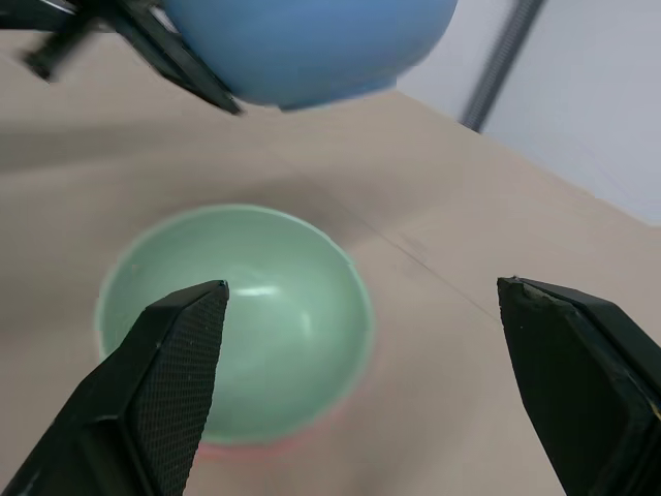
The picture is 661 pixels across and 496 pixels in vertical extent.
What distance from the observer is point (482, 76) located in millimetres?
820

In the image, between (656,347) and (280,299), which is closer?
(656,347)

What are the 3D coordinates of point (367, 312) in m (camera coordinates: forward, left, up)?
(0.242, -0.025, -0.039)

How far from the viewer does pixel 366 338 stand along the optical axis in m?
0.234

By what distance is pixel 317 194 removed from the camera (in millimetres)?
407

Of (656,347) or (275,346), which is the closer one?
(656,347)

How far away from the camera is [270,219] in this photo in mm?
259

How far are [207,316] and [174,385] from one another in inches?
0.82

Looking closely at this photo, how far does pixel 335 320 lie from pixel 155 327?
190 millimetres

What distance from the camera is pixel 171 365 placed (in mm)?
69

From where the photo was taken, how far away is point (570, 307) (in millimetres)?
73

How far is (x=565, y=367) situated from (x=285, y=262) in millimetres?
209

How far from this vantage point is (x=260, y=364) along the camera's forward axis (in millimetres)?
241

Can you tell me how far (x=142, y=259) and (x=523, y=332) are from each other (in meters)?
0.197

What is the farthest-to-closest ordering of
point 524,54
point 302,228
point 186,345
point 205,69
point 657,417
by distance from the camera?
1. point 524,54
2. point 302,228
3. point 205,69
4. point 186,345
5. point 657,417

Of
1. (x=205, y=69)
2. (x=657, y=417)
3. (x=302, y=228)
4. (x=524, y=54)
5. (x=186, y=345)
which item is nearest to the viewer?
(x=657, y=417)

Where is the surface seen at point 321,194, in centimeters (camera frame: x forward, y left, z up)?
(40.9, 0.3, 5.2)

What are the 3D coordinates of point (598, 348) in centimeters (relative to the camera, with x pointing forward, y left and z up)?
(6.4, -4.4, -1.6)

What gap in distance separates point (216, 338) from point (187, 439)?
25 mm

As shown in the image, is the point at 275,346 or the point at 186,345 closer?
the point at 186,345

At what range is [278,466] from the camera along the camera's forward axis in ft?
0.643

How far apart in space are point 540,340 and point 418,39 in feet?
0.570

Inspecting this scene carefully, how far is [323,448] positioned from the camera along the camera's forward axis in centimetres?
21.0
